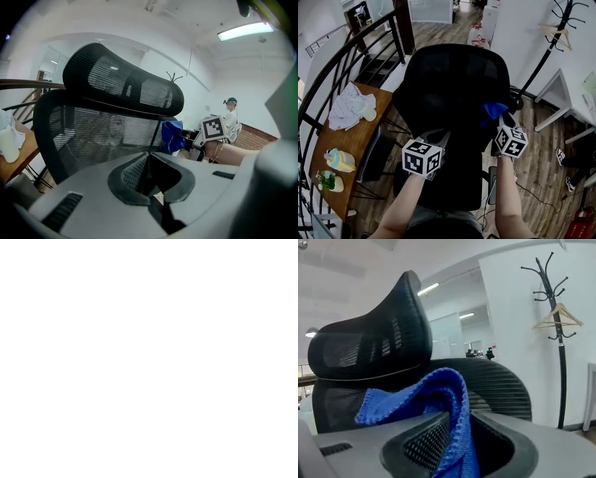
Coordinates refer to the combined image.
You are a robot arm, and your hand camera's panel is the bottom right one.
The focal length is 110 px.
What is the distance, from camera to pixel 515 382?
4.09 inches

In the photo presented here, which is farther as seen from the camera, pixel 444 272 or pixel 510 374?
pixel 444 272

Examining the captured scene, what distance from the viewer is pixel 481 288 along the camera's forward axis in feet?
9.36

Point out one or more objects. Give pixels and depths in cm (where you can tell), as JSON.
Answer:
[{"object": "blue cloth", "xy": [459, 428]}, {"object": "headrest", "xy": [374, 345], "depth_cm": 16.8}]

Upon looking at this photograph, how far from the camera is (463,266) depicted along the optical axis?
123.1cm

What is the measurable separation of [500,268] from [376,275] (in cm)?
280.4

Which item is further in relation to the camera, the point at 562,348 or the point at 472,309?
the point at 472,309

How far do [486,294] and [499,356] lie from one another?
2.245ft

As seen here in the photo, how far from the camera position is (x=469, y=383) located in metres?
0.13

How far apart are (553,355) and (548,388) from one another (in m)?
0.32

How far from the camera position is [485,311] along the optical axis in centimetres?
304.6

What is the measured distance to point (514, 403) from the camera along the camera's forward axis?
0.10 meters

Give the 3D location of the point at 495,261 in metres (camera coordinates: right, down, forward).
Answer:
(0.524, -1.106, 0.986)

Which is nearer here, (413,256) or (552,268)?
(552,268)

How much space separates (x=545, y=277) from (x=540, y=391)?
1038 mm

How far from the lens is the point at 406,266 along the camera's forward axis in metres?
1.65

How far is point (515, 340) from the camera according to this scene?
98.7cm

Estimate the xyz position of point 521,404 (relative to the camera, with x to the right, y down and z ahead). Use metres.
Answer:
(0.074, 0.048, 0.097)
